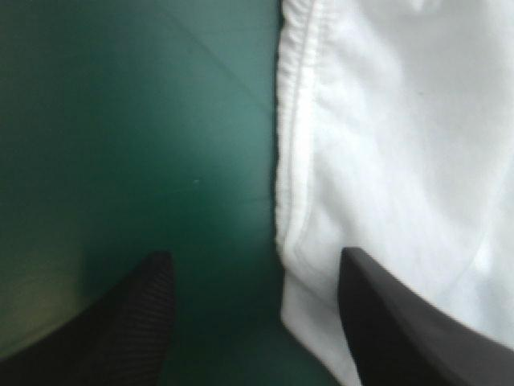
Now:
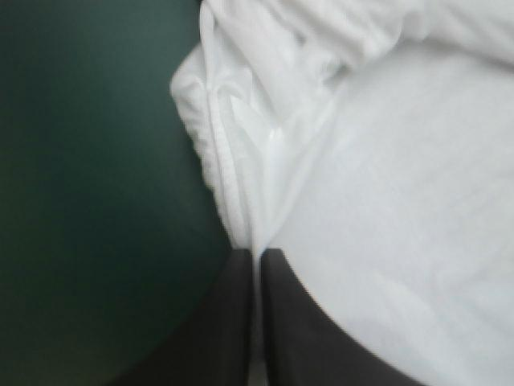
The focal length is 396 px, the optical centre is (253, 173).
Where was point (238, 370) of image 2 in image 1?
on the gripper
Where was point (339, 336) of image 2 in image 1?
on the gripper
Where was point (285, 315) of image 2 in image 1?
on the gripper
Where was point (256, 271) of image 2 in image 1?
on the gripper
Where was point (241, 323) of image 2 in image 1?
on the gripper
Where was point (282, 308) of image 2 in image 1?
on the gripper
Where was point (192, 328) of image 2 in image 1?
on the gripper
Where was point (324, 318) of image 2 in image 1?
on the gripper
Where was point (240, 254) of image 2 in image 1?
on the gripper
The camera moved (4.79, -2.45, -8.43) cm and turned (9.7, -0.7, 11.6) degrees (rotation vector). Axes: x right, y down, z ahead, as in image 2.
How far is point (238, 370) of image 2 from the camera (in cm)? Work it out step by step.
Same point in image 1: it moves with the camera, so can't triangulate
Estimated depth ≈ 6.4 cm
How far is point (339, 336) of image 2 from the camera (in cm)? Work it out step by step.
Same point in image 1: it moves with the camera, so can't triangulate
Estimated depth ≈ 7.3 cm
